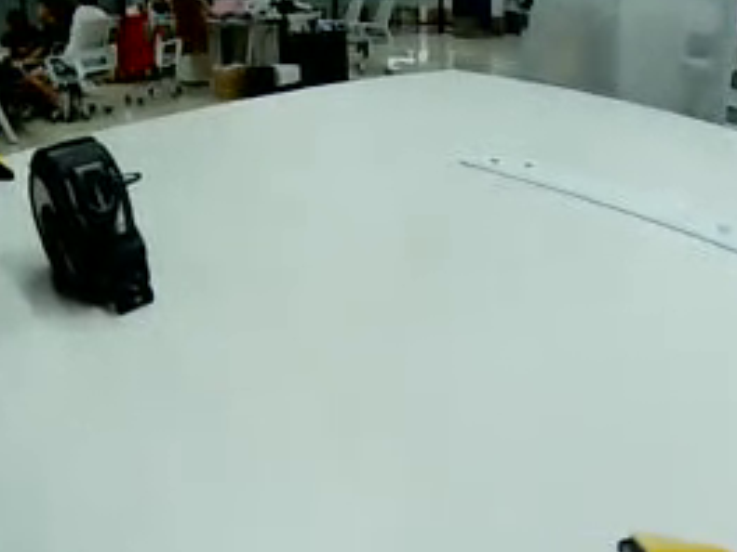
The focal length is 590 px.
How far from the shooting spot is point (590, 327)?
301 mm

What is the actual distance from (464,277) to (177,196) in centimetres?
26.5

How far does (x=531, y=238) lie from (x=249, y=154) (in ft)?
1.060

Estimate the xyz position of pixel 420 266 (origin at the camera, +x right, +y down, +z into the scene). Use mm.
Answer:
(32, -6, 361)

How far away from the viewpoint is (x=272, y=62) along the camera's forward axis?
14.450 ft

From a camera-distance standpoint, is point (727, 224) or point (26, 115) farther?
point (26, 115)

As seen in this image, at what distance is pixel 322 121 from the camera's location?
747mm

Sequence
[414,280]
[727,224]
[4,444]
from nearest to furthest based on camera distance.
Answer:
[4,444]
[414,280]
[727,224]

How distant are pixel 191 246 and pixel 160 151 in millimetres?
289

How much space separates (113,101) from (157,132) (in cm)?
409.7

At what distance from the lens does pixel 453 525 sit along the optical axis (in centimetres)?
18.3

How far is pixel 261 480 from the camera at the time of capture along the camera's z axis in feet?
0.651

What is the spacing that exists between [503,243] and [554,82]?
2.950ft

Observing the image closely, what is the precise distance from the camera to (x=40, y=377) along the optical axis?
0.245 m

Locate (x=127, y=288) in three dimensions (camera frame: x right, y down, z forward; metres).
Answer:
(-0.131, 0.006, 0.302)

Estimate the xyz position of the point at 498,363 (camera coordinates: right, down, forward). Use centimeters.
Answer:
(6.1, 4.0, 27.0)

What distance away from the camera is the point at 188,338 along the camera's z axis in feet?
0.923

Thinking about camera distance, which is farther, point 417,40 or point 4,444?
point 417,40

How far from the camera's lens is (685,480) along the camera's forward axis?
0.198m

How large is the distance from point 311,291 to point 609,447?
182 mm

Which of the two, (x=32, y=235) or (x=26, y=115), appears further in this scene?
(x=26, y=115)

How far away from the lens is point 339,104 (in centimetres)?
86.5

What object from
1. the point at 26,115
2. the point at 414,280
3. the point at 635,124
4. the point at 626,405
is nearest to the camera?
the point at 626,405
